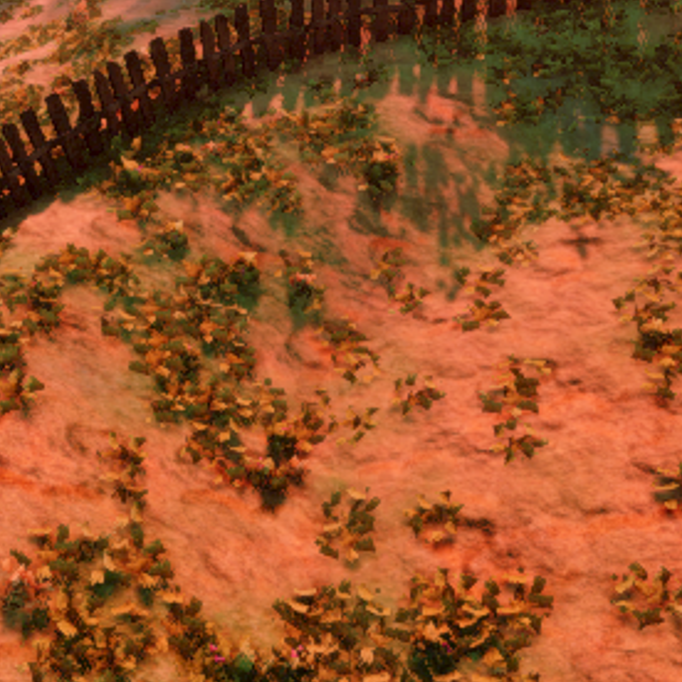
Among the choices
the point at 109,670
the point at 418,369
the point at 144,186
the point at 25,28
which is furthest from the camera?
the point at 25,28

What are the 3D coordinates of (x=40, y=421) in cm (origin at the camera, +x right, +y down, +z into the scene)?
(-371, 100, 929)

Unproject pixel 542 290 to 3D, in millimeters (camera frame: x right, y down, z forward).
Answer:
(3059, -703, 13039)

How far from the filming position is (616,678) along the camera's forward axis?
26.6 ft

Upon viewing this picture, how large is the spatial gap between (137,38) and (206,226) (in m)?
7.05

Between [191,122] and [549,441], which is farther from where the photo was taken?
[191,122]

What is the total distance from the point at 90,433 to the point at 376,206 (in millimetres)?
7007

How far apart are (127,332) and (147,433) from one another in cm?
180

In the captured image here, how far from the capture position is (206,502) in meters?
9.80

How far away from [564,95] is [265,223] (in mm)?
6875

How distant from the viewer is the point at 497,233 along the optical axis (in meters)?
14.3

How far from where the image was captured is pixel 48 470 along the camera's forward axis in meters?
8.85

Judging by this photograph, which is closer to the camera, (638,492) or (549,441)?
(638,492)

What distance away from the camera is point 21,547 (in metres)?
7.96

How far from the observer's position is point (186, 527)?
9.36m

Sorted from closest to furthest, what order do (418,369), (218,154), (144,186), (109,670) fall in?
(109,670), (418,369), (144,186), (218,154)

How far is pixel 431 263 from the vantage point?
13885 millimetres

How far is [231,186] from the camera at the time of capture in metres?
13.9

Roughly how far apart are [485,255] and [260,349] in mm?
4296

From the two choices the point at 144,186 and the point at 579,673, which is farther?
the point at 144,186

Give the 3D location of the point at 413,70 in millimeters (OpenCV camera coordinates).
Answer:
(1322, -5272, 16796)

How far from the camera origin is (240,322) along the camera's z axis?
12295mm

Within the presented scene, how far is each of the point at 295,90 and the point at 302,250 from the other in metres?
4.16
